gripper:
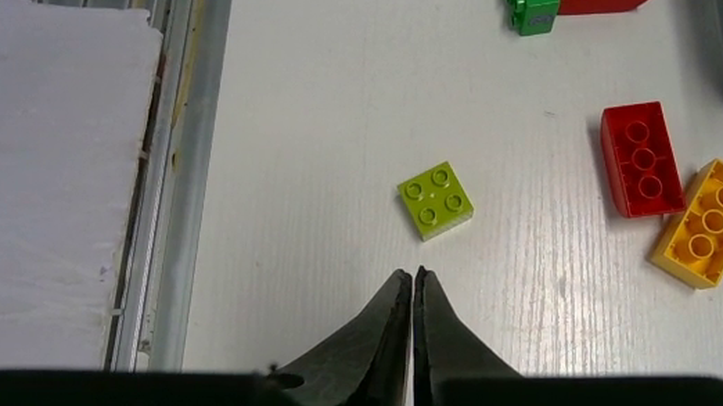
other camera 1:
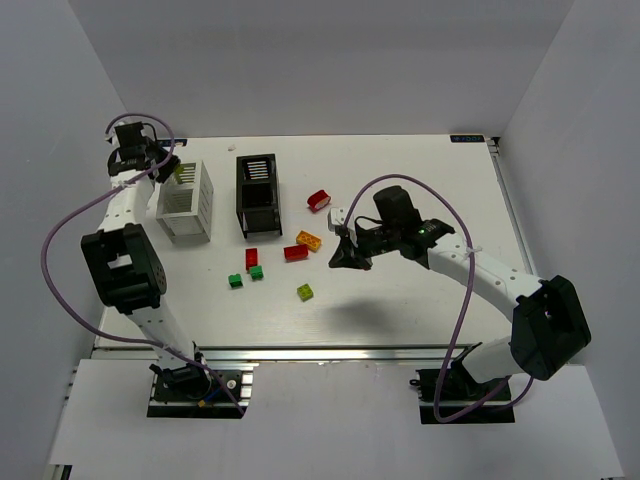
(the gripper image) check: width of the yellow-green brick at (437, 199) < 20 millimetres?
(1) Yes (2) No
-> (2)
